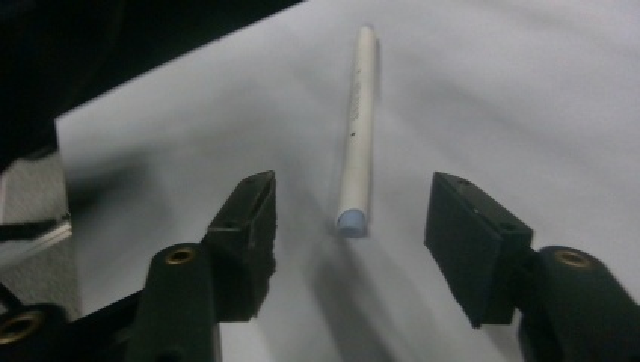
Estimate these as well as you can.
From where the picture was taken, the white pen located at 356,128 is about 17 cm away.
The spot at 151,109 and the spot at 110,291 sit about 12 cm from each other.
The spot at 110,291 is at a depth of 14 cm.
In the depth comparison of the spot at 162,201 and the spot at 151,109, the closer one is the spot at 162,201.
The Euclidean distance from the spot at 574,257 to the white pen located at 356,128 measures 11 cm.
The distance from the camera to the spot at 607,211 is 13 cm.
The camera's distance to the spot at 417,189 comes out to 15 cm.
